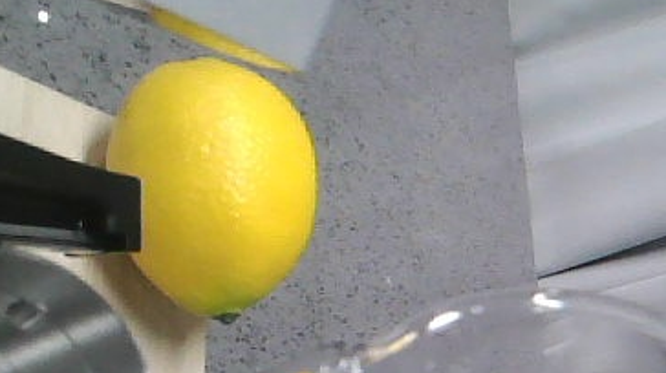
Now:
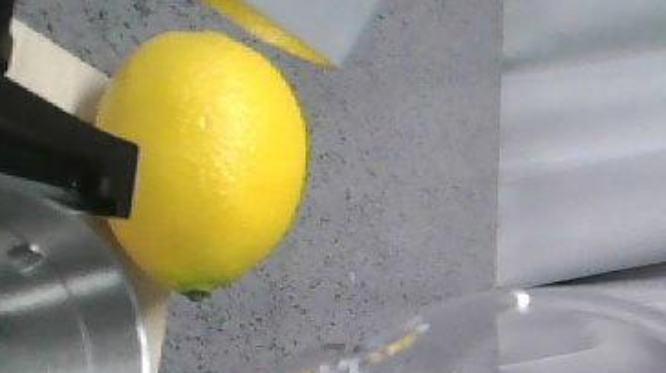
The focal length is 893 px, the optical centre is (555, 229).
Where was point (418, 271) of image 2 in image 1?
[453, 267]
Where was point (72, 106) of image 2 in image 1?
[81, 149]
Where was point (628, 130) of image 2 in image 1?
[647, 98]
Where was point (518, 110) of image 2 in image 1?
[535, 94]
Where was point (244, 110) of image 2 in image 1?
[246, 131]
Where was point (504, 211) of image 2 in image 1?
[533, 196]
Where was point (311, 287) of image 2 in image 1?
[348, 296]
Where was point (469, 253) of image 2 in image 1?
[503, 242]
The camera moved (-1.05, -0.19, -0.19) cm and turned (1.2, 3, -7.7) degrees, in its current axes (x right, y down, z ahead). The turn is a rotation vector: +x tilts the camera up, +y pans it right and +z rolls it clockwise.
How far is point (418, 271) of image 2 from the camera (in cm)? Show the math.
Match in image 1: (453, 267)
Lens distortion: small
Without the rotation = (453, 267) rotated by (-1.2, -3, 7.7) degrees = (400, 269)
Parallax in x = 400 − 418 = -18 px
Pixels from centre = 400 − 555 = -155 px
Depth = (focal length × move right − pixels from centre × move ahead) ÷ parallax = (893 × (-1.05) − (-155) × (-0.19)) ÷ (-18) = (-937.65 − 29.45) ÷ (-18) = -967.1 ÷ (-18) = 53.7 cm
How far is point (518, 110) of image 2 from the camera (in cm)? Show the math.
Match in image 1: (535, 94)
Lens distortion: small
Without the rotation = (535, 94) rotated by (-1.2, -3, 7.7) degrees = (505, 108)
Parallax in x = 505 − 518 = -13 px
Pixels from centre = 505 − 555 = -50 px
Depth = (focal length × move right − pixels from centre × move ahead) ÷ parallax = (893 × (-1.05) − (-50) × (-0.19)) ÷ (-13) = (-937.65 − 9.5) ÷ (-13) = -947.15 ÷ (-13) = 72.9 cm
